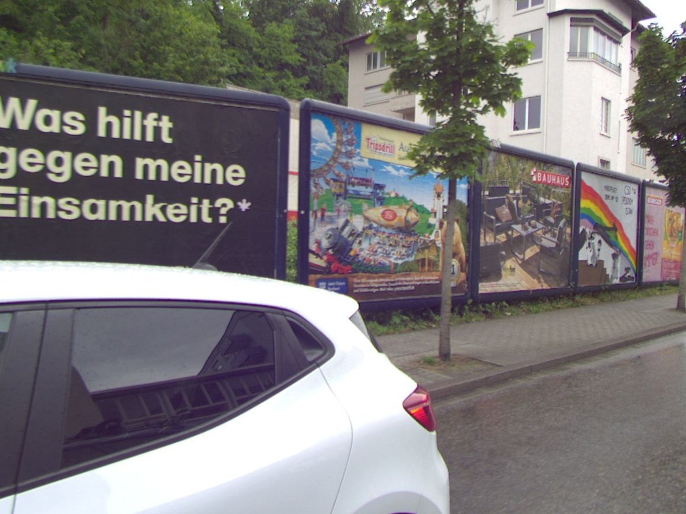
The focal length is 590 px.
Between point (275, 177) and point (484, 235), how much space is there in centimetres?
457

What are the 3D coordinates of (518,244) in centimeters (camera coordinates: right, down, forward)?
(339, -24, 1149)

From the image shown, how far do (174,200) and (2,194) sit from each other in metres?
1.89

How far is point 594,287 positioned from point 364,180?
7.83 meters

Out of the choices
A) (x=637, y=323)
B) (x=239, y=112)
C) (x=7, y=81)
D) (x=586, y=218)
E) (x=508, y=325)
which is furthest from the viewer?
(x=586, y=218)

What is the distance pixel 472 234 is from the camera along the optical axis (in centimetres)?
1023

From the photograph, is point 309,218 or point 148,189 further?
point 309,218

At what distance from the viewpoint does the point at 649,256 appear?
53.1 ft

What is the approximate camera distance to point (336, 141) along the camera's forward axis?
818 centimetres

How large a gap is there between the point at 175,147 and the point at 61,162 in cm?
132

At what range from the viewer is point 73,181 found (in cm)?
672

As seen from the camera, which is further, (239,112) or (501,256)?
(501,256)

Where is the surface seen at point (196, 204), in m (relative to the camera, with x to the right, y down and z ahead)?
(-1.85, -0.64, 7.31)

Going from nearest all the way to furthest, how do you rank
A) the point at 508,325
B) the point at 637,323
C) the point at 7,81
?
1. the point at 7,81
2. the point at 508,325
3. the point at 637,323

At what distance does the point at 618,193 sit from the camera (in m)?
14.6

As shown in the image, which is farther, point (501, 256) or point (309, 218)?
point (501, 256)

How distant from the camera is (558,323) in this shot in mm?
10196

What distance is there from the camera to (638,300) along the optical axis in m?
14.3

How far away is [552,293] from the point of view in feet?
41.4

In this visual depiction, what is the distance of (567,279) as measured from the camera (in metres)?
12.9

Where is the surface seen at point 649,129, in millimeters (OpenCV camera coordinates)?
(6884, -2749, 13334)

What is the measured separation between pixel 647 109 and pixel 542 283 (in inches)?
170

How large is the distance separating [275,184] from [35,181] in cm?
286
